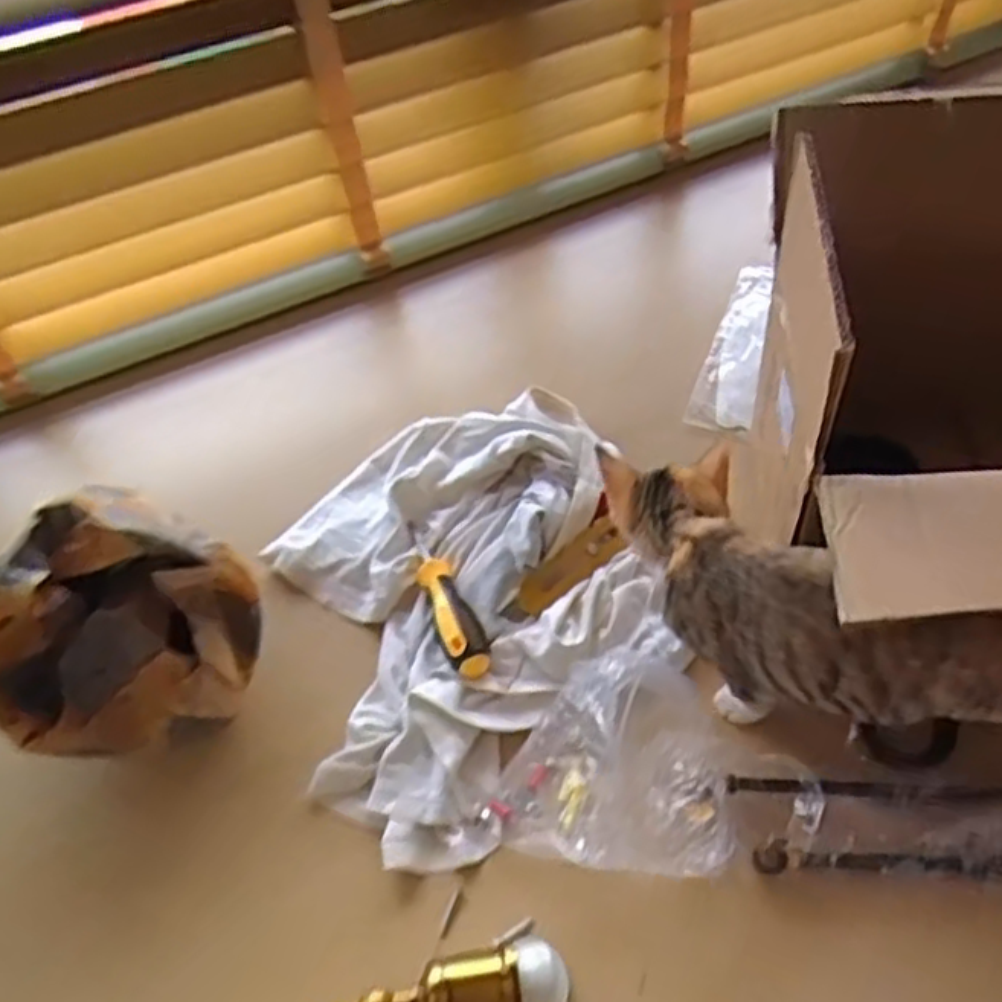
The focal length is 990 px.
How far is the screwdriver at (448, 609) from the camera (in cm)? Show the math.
Edge pixels: (420, 553), (482, 678)
Physical size parallel to the image plane ≈ 10.6 cm
Size in pixels = √((482 − 420)² + (678 − 553)²) = 140 px
Depth = focal length × physical size ÷ size in pixels = 990 × 10.6 ÷ 140 = 75.0 cm
